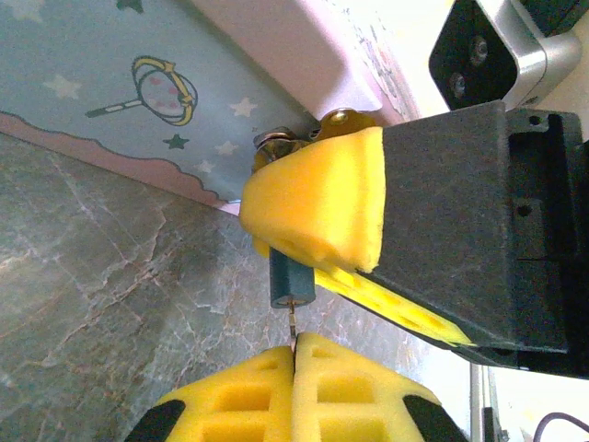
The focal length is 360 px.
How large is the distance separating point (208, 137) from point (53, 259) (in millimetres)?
49

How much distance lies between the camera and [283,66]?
0.076 metres

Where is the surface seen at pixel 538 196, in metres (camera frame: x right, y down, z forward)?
(0.059, -0.006, 0.085)

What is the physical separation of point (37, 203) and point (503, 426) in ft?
2.094

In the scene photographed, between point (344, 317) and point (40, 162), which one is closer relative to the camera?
point (40, 162)

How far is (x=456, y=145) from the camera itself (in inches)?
3.15

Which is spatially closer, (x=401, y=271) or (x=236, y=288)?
(x=401, y=271)

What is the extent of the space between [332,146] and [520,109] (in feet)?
0.159

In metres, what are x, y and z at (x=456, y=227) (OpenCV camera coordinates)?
(0.034, 0.001, 0.074)

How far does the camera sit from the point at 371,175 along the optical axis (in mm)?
80

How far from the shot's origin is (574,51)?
111mm

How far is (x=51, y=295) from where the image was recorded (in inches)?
3.25

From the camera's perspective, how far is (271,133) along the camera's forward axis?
0.332ft

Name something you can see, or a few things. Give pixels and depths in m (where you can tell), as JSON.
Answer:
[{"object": "pastel tin", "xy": [138, 84], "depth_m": 0.078}, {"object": "padlock", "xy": [288, 280], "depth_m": 0.091}, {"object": "key", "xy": [293, 328]}]

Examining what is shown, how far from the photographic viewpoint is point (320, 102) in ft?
0.288

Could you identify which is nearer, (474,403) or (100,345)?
(100,345)

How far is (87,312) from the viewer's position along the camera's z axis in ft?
0.289

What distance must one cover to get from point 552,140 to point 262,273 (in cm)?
10.9
